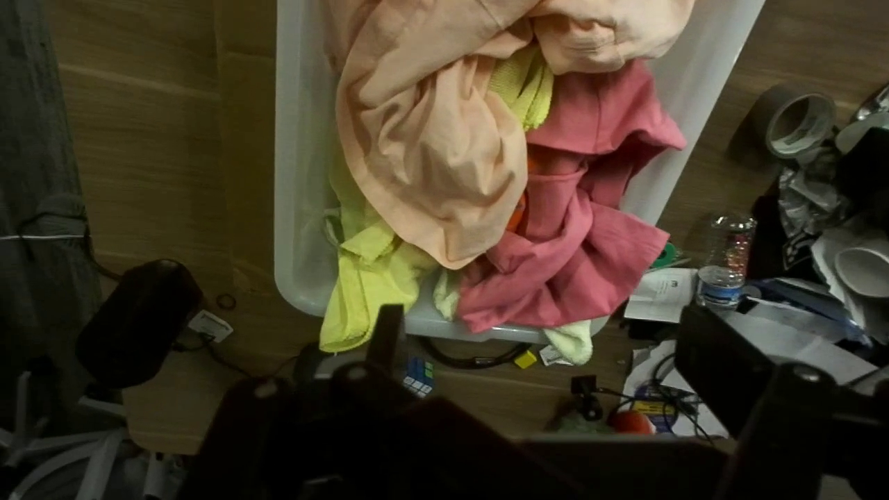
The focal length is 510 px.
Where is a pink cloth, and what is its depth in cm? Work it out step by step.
Location: (562, 257)
Opposite edges: (533, 326), (650, 74)
Size in the image = √((650 − 533)² + (326 − 74)²) = 278 px
Physical size ≈ 20.1 cm
Distance = focal length × physical size / size in the image = 510 × 20.1 / 278 = 36.9 cm
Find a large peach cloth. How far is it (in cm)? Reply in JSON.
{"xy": [437, 152], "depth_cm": 31.8}
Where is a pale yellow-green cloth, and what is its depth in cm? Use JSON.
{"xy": [571, 344], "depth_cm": 40.5}
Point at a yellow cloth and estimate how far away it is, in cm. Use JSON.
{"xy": [368, 284], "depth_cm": 39.4}
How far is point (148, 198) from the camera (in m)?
0.738
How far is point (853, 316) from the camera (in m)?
0.782
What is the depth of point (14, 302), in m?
1.735
